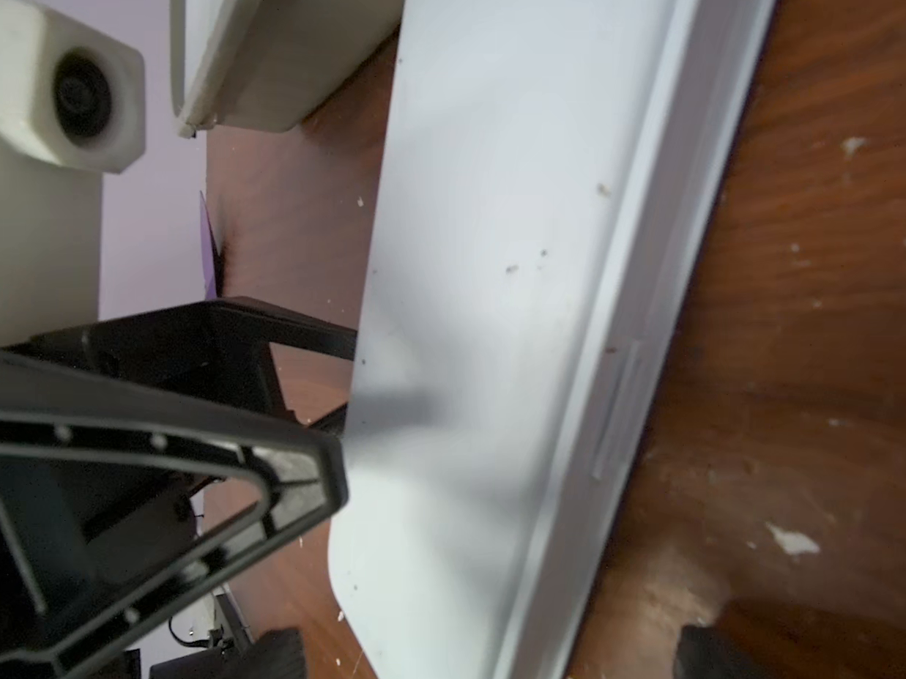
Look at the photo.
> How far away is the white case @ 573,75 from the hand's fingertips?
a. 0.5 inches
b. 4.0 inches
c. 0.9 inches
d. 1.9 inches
b
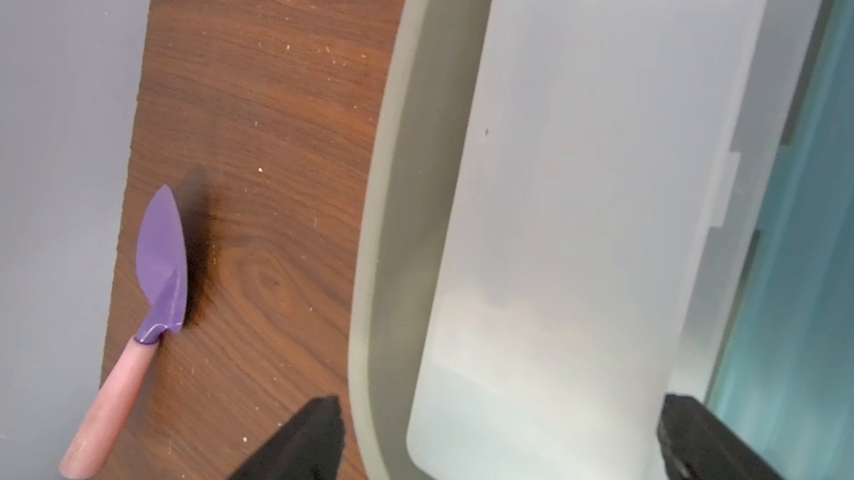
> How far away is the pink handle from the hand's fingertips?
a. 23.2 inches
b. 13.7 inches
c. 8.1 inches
b
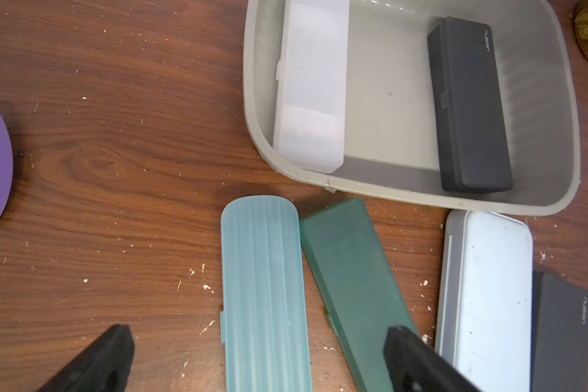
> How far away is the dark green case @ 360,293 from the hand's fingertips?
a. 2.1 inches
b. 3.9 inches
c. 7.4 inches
c
